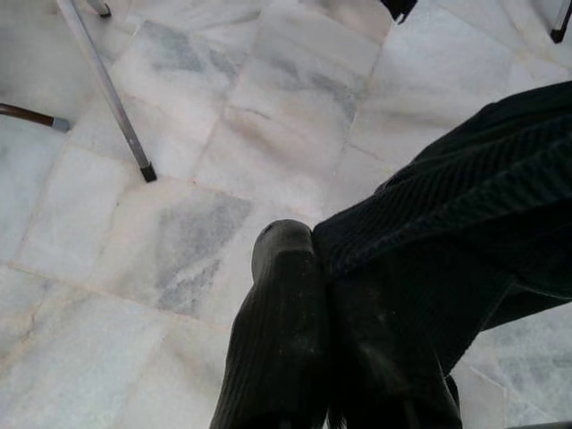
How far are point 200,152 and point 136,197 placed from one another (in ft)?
0.524

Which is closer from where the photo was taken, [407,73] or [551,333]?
[551,333]

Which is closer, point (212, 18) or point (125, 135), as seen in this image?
point (125, 135)

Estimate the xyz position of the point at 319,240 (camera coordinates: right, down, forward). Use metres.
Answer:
(0.006, 0.006, 0.077)

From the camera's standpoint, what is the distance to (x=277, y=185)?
29.70 inches

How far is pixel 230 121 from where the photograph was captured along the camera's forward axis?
0.790m

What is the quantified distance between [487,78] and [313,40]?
44.4 centimetres

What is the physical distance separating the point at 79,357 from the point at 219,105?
1.856 feet

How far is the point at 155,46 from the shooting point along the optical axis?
0.837m

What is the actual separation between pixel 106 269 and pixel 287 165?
408mm

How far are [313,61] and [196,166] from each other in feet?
1.267

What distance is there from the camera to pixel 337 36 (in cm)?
89.7

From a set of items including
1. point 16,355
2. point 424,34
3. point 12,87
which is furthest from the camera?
point 424,34

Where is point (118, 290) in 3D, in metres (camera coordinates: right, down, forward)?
(-0.319, 0.141, 0.663)

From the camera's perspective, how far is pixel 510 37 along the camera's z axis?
3.098 feet

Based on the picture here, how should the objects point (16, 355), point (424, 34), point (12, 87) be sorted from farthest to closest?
point (424, 34) > point (12, 87) > point (16, 355)

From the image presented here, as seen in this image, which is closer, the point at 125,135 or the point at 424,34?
the point at 125,135

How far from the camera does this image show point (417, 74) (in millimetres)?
881

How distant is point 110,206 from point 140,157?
0.374 ft

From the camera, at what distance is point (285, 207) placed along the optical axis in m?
0.742

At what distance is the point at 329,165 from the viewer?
0.780 metres

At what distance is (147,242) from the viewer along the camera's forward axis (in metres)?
0.693

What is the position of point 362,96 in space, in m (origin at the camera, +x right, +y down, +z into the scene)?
(0.169, -0.276, 0.845)
